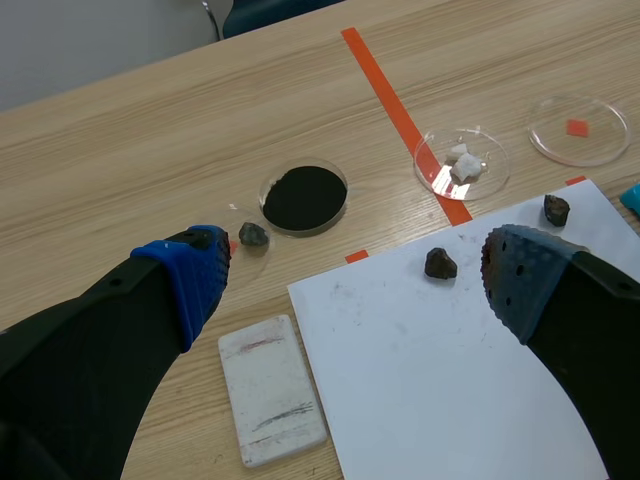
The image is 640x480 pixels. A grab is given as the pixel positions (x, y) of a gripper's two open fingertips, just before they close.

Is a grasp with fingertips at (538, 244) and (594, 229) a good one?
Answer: No

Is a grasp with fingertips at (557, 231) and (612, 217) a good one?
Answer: No

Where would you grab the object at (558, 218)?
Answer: [[536, 239], [564, 190]]

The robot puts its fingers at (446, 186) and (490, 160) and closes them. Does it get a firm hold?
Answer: Yes

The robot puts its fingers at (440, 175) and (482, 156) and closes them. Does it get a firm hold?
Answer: Yes

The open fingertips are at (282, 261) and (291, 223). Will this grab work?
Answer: No

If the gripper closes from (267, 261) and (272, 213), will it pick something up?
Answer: No

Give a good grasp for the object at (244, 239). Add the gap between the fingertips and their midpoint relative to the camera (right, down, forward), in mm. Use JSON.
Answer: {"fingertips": [[250, 259], [259, 222]], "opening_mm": 40, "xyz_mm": [-64, -6, 370]}

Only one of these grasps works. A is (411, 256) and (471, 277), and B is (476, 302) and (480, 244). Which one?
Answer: A

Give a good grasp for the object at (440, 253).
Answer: [[412, 259], [469, 276]]

